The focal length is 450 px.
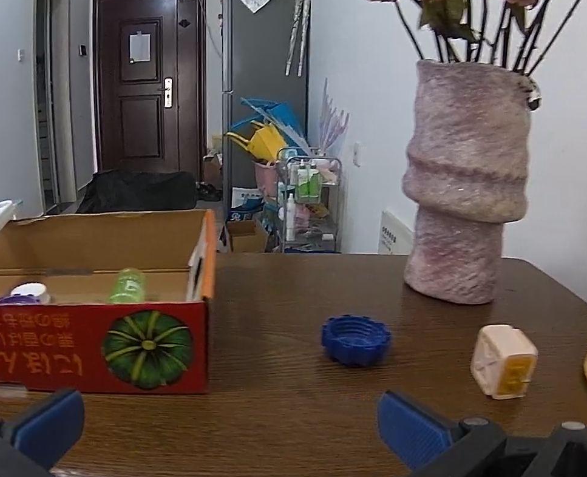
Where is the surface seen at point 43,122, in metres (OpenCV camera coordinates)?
(-2.047, -1.026, 3.288)

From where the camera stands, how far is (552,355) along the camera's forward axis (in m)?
0.361

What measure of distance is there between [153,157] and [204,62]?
1.151 metres

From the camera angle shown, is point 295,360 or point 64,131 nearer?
point 295,360

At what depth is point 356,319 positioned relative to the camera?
1.226 feet

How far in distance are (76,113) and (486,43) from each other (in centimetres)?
432.3

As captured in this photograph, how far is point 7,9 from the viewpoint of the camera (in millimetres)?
2322

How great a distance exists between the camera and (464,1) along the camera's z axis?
0.367 m

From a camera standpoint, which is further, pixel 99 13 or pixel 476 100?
pixel 99 13

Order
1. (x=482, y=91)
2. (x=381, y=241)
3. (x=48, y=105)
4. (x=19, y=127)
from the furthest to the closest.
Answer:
(x=48, y=105)
(x=19, y=127)
(x=381, y=241)
(x=482, y=91)

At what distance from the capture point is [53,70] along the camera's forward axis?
3.493 meters

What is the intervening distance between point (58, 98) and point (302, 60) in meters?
2.274

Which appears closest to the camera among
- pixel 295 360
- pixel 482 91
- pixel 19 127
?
pixel 295 360

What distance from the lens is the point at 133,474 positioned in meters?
0.213

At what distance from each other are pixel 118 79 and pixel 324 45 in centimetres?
282.5

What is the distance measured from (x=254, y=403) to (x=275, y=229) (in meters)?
1.986

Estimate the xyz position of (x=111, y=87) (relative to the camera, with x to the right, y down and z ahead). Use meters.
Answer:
(-1.853, -1.639, 4.298)

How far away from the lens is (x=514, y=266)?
0.594 meters

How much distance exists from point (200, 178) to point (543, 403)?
14.977 feet

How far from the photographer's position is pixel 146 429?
0.251 m

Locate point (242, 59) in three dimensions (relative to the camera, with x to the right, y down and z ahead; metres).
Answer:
(-0.307, -1.191, 2.825)

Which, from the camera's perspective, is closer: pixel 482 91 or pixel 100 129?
pixel 482 91

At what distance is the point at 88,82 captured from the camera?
4167mm
